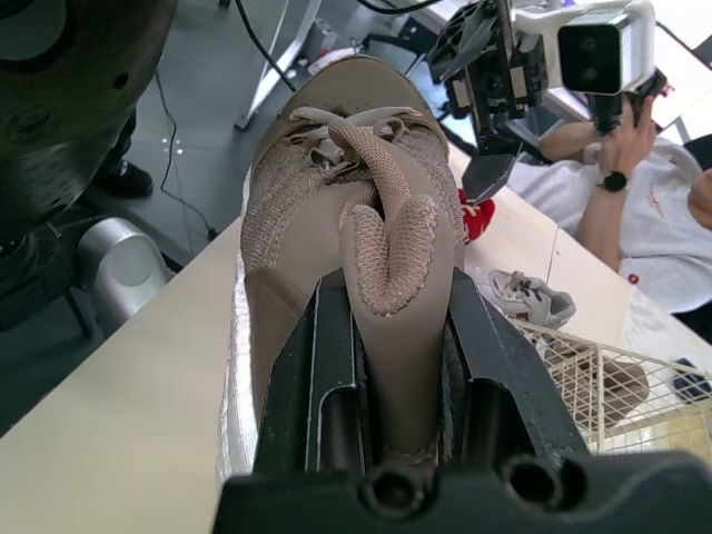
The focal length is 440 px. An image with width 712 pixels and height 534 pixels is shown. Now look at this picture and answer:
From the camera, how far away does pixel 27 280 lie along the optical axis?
395mm

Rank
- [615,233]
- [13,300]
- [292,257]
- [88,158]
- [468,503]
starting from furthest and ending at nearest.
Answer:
[615,233] > [13,300] > [88,158] > [292,257] > [468,503]

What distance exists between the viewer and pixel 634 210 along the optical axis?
875 mm

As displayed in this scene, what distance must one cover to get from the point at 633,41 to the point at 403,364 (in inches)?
9.89

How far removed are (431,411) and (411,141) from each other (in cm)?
9.8

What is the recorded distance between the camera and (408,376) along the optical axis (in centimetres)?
6.9

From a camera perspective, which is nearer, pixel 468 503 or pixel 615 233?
pixel 468 503

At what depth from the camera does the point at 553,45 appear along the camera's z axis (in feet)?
0.812

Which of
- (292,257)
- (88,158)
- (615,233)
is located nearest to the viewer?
(292,257)

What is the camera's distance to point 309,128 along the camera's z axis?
16.0 centimetres

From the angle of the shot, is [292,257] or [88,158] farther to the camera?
[88,158]

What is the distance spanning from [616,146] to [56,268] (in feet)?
2.834

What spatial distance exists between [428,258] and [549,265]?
0.667m

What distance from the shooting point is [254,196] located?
13.6 cm

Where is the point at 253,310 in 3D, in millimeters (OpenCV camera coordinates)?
(-27, 11, 111)

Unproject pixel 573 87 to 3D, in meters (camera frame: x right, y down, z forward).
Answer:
(0.127, -0.106, 0.254)

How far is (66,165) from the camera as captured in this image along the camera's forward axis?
0.855 feet

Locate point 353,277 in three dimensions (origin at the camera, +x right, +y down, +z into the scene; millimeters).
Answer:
(-1, 2, 71)

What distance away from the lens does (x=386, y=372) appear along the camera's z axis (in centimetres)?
6.9

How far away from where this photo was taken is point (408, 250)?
7.0 cm

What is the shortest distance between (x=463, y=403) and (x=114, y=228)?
528 millimetres

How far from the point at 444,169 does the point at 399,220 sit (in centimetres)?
6.7

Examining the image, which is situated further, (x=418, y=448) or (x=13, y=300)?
(x=13, y=300)
